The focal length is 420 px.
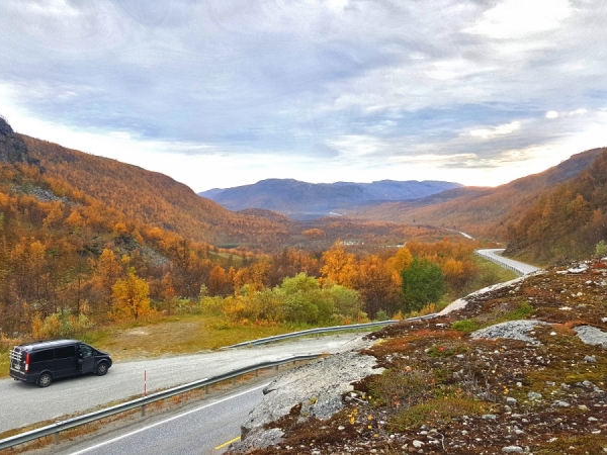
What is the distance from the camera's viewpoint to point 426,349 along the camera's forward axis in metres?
11.6

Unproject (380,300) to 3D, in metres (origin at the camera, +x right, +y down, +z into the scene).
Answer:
(14.11, 13.63, 79.26)

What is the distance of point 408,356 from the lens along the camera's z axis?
11208 mm

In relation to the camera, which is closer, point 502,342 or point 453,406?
point 453,406

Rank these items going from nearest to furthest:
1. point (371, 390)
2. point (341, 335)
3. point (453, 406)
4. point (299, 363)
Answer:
point (453, 406)
point (371, 390)
point (299, 363)
point (341, 335)

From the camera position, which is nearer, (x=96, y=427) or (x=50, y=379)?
(x=96, y=427)

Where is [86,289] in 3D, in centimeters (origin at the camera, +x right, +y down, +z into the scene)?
(-3899, 1122, 7242)

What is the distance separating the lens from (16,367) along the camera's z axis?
18520mm

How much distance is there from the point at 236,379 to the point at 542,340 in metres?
13.1

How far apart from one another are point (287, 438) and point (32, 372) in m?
16.0

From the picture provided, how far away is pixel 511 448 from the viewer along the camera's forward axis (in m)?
6.24

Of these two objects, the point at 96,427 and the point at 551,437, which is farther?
the point at 96,427

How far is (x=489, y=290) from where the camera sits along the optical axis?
18.8 m

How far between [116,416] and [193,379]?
5017 millimetres

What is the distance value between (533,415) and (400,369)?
322 cm

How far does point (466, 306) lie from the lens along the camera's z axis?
17.1 metres

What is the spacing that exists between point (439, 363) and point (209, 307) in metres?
36.8

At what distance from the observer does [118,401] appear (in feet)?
52.8

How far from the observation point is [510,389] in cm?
855

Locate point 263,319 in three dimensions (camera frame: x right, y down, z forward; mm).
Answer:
(-3733, 8414, 38317)

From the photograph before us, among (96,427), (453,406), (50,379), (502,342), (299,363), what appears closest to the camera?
(453,406)

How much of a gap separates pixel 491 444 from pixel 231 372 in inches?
544

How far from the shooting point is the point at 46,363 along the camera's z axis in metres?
18.7
